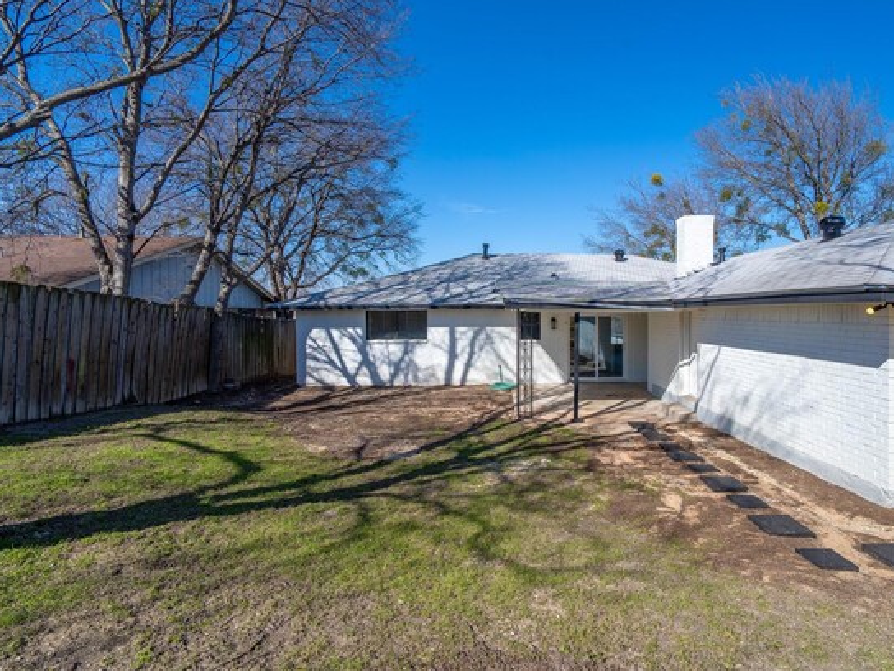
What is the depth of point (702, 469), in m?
6.820
